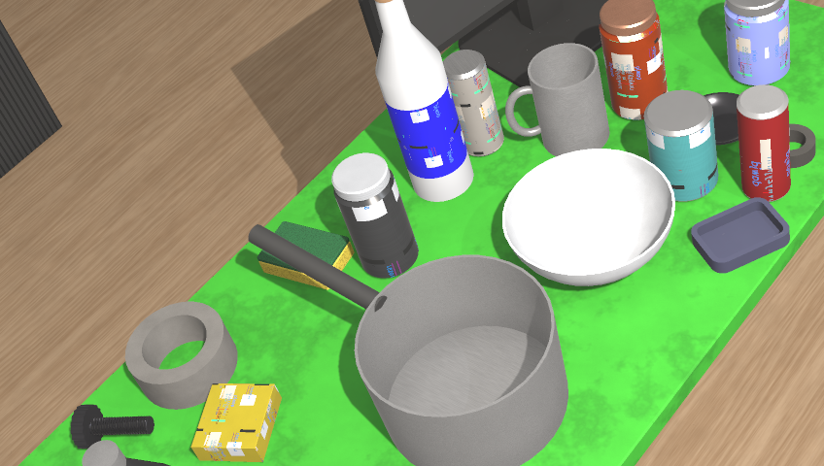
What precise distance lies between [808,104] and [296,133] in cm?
174.1

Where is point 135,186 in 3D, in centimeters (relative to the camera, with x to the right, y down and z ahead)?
(-66.8, -11.2, 308.2)

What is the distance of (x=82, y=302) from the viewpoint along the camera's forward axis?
285.3 cm

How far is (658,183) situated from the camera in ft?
4.626

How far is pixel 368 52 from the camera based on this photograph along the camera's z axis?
126.97 inches

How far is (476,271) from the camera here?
1.324m

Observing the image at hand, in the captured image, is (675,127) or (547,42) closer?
(675,127)

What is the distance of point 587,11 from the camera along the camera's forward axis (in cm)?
170.5

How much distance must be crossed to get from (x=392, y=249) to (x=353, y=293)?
0.137m

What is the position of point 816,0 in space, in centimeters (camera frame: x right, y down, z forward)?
(94.0, -54.1, 296.4)

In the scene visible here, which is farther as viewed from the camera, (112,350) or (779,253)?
(112,350)

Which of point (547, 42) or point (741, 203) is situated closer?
point (741, 203)

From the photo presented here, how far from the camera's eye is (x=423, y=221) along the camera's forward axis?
152.4cm

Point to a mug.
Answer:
(567, 107)

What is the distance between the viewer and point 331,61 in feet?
10.617

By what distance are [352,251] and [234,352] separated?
0.609ft

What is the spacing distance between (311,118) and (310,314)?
66.21 inches

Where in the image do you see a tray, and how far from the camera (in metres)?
[740,235], 1.392 metres

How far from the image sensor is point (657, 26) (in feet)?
4.815
